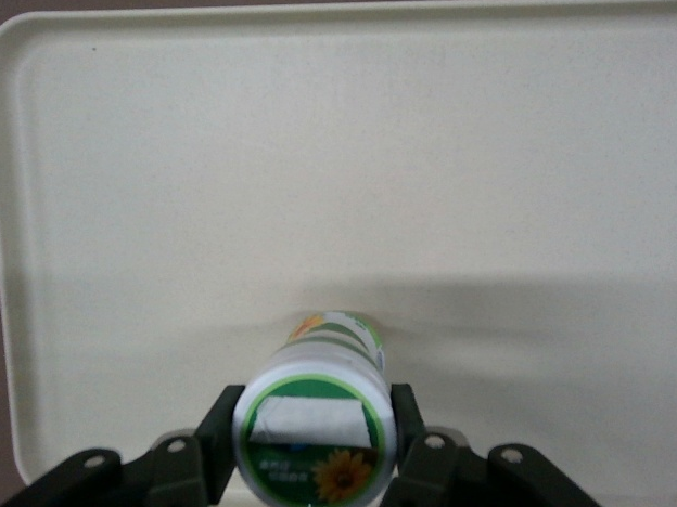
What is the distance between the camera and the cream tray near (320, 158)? About 21.7 cm
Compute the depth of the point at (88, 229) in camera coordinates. About 23.1 cm
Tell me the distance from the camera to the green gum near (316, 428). About 12.9 cm
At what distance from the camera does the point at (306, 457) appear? About 13.0 cm
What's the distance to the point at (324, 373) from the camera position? About 13.0 cm
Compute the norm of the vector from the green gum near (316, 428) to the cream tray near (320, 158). About 13.6 cm
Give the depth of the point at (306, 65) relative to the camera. About 21.3 cm
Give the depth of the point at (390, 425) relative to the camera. About 12.9 cm
